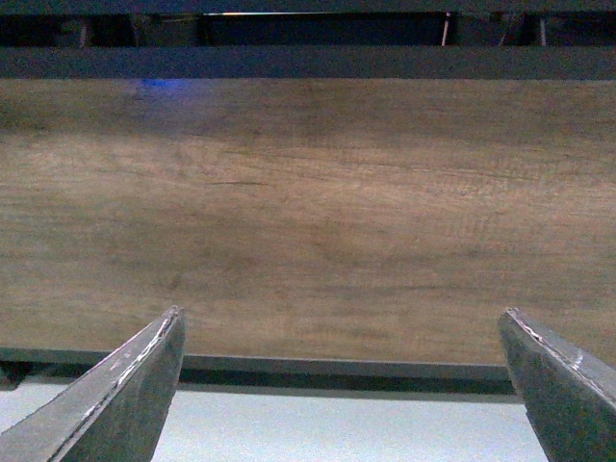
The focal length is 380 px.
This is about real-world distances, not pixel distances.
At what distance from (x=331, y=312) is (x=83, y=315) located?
35.7cm

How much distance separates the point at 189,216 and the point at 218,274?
0.295 feet

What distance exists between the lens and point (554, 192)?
0.406 m

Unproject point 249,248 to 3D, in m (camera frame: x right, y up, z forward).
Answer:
(-0.071, -0.016, 0.470)

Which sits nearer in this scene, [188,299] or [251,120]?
[251,120]

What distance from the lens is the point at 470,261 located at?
463 millimetres

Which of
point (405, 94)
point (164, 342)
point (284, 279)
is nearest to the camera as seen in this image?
point (164, 342)

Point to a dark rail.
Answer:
(308, 63)

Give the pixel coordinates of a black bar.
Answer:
[337, 368]

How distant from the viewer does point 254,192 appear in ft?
1.402

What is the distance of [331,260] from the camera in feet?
1.553

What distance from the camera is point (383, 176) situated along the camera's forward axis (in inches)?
16.08

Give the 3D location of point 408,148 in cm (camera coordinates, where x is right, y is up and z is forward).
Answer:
(10.2, 8.9, 39.1)

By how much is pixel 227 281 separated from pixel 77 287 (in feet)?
0.687

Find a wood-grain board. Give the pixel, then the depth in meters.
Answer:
(308, 213), 0.438 meters

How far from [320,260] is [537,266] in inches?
10.29

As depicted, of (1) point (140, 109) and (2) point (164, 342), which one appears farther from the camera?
(1) point (140, 109)

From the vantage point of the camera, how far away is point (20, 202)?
17.71 inches

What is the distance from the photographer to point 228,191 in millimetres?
428

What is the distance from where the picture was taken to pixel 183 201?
43.9 centimetres
